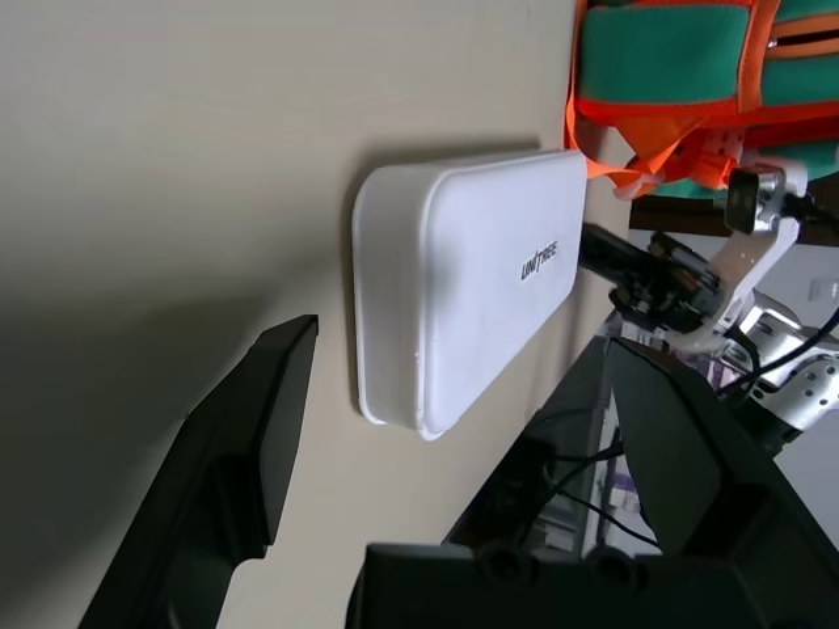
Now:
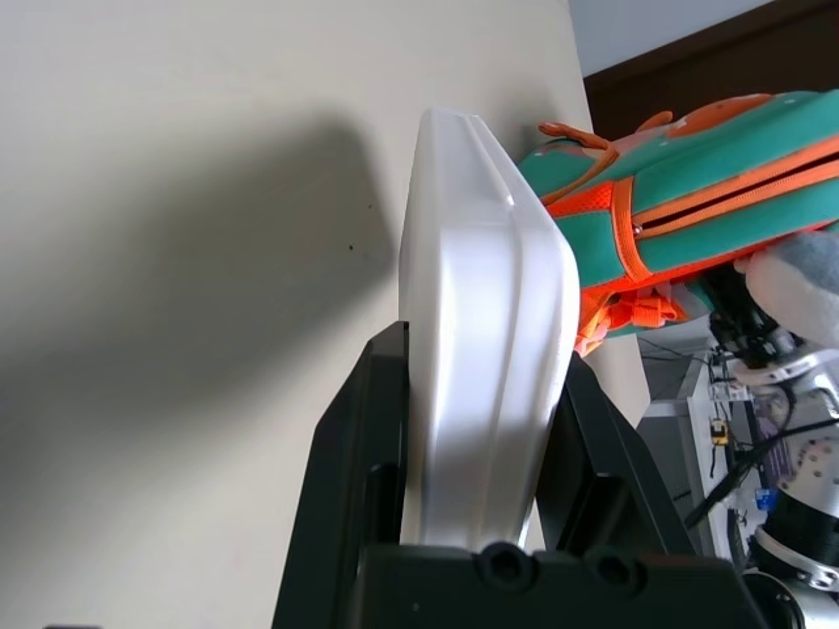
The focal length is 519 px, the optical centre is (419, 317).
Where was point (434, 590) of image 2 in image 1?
on the gripper
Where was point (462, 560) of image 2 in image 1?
on the gripper
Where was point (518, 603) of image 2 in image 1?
on the gripper
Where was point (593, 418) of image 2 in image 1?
on the gripper
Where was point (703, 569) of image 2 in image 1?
on the gripper
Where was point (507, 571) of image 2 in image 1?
on the gripper
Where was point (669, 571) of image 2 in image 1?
on the gripper
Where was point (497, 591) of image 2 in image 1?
on the gripper
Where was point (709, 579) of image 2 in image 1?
on the gripper
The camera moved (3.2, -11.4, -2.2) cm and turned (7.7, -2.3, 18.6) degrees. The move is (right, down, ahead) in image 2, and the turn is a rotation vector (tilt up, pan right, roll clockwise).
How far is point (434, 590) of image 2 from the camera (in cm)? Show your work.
Match in image 1: it moves with the camera, so can't triangulate
Depth by eye ≈ 5.7 cm
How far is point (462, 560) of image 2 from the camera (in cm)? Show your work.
Match in image 1: it moves with the camera, so can't triangulate
Depth by eye ≈ 6.1 cm
